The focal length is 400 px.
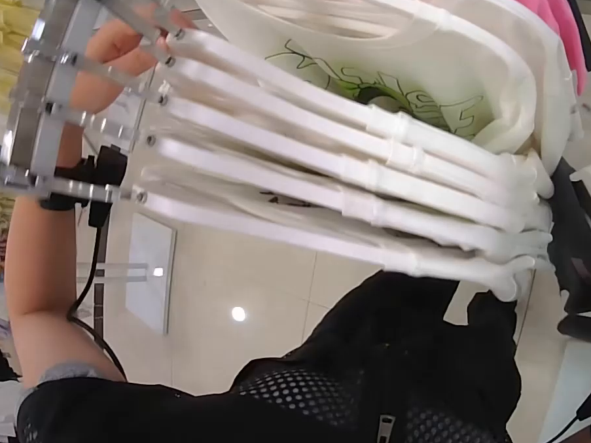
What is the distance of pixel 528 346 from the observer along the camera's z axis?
118.0 cm

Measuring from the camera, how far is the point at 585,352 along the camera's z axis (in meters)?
0.981

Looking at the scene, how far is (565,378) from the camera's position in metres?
1.040

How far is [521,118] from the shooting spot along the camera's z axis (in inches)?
12.11

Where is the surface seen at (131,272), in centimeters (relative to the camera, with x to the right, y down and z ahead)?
(-103.6, 35.1, 236.6)

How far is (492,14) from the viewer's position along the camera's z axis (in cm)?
22.4

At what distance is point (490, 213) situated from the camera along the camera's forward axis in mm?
252

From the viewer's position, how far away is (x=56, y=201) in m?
0.294

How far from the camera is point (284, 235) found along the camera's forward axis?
254mm

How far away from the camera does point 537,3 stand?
0.793ft
